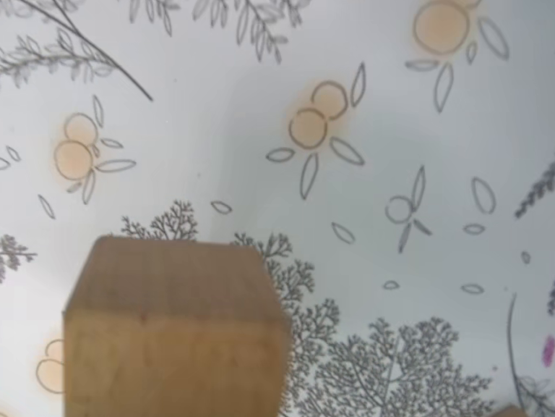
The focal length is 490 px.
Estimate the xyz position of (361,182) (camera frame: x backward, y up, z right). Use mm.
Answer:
(-139, 6, 20)

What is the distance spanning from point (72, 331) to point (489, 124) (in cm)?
12.0

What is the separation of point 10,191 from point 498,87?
0.128 metres

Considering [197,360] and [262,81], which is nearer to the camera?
[197,360]

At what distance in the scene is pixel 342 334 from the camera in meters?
0.145

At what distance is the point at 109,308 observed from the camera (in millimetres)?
61

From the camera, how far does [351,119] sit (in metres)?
0.136

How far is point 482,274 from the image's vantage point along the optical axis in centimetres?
15.1

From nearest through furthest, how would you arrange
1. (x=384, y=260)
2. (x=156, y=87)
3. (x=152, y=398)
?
1. (x=152, y=398)
2. (x=156, y=87)
3. (x=384, y=260)

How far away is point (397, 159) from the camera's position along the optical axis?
0.460 ft

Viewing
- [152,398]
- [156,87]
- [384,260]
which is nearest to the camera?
[152,398]

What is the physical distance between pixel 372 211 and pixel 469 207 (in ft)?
0.082

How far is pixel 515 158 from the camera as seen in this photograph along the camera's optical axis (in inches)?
5.78

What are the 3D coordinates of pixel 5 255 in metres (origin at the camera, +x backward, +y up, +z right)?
(-0.122, -0.012, -0.076)

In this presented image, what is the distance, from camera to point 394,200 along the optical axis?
142 mm

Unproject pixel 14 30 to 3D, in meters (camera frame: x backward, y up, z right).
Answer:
(-0.114, 0.042, -0.066)

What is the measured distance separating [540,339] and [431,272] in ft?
0.121

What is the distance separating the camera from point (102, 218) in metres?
0.126

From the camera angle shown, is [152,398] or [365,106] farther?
[365,106]

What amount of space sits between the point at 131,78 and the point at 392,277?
3.41 inches

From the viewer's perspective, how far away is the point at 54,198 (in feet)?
0.401

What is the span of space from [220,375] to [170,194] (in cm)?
7.2

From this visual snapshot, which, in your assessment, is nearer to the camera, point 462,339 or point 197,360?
point 197,360
